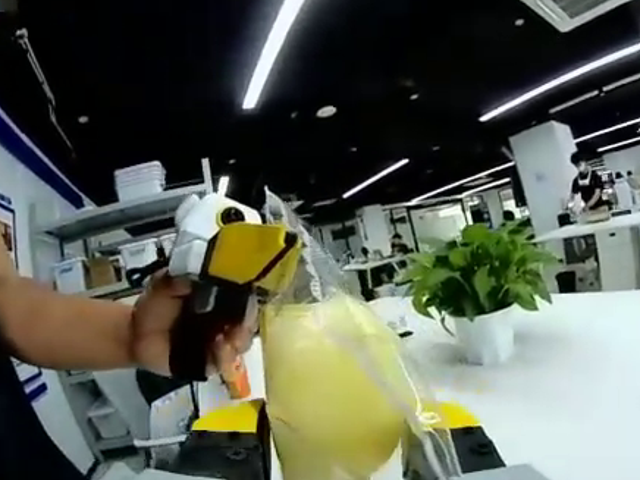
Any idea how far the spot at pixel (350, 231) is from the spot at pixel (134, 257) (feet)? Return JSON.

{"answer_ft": 17.0}

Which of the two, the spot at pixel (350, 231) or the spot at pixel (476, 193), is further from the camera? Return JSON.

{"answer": "spot at pixel (350, 231)"}

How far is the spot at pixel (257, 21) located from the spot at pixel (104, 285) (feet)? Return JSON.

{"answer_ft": 7.3}

